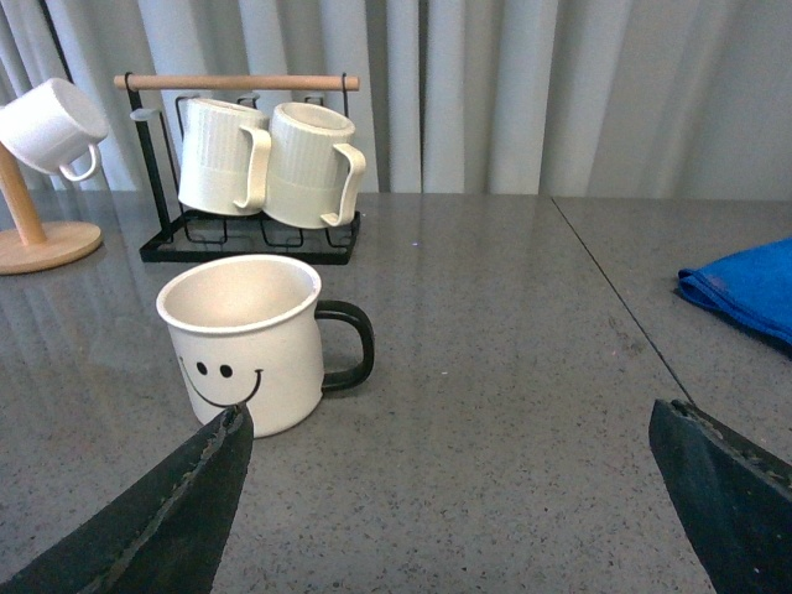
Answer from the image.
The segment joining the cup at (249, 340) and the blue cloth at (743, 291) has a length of 0.411 meters.
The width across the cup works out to 0.108 meters.
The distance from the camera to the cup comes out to 0.265 meters.
